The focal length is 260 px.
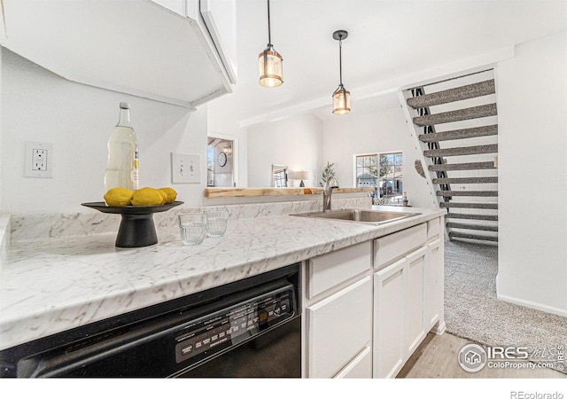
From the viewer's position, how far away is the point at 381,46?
9.23 feet

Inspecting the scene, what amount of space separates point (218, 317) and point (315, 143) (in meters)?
7.38

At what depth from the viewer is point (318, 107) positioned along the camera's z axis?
4629 millimetres

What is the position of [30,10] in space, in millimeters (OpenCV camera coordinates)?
(-548, -409, 560)

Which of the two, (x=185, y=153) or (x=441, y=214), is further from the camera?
(x=441, y=214)

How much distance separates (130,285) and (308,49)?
3190 mm

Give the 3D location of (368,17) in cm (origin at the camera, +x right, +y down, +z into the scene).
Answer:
(77, -165, 234)

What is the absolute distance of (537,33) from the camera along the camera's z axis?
2.23 m

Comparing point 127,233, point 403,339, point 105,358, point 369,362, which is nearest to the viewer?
point 105,358

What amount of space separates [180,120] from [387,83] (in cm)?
335

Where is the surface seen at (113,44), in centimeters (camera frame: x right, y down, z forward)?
(-47, -42, 71)

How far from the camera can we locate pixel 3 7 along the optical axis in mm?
551

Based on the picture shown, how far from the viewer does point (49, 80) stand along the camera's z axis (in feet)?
2.80

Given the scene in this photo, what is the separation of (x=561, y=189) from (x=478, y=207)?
1.82 m

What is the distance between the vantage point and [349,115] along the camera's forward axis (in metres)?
7.05

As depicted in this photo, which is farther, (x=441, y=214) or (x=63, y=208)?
(x=441, y=214)

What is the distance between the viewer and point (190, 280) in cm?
50

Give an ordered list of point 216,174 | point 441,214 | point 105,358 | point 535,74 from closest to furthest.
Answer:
point 105,358, point 441,214, point 535,74, point 216,174

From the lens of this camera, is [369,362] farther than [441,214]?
No

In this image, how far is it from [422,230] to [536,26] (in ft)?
7.29

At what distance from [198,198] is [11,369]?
901 millimetres

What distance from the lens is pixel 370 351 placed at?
41.6 inches

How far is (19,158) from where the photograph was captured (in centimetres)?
81
